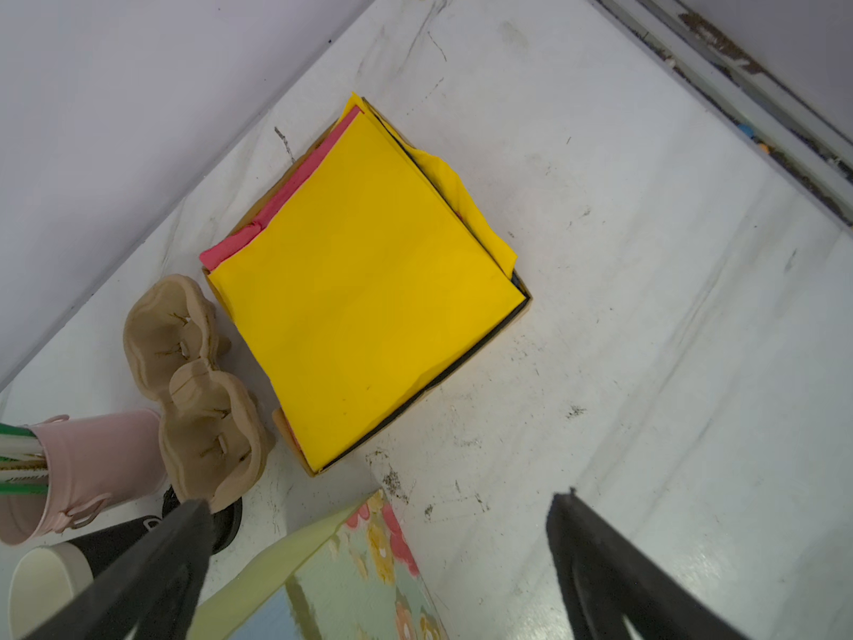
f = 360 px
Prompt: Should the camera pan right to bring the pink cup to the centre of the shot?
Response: no

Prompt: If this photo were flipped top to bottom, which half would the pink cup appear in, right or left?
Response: left

